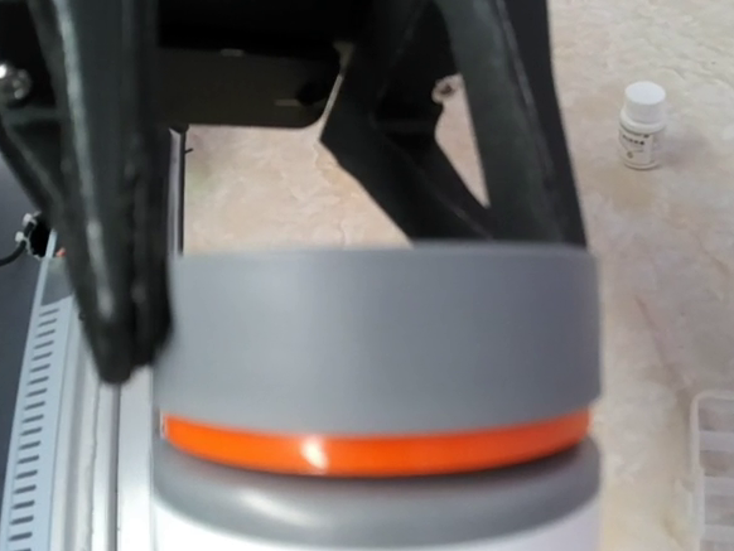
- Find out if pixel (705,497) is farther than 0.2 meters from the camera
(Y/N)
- Y
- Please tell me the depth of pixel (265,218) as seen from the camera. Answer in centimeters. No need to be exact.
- ~50 centimeters
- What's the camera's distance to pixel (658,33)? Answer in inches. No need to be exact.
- ~22 inches
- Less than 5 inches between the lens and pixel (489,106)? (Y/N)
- Y
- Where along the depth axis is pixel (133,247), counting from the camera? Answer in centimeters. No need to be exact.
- ~6 centimeters
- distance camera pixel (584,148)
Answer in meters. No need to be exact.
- ~0.48 meters
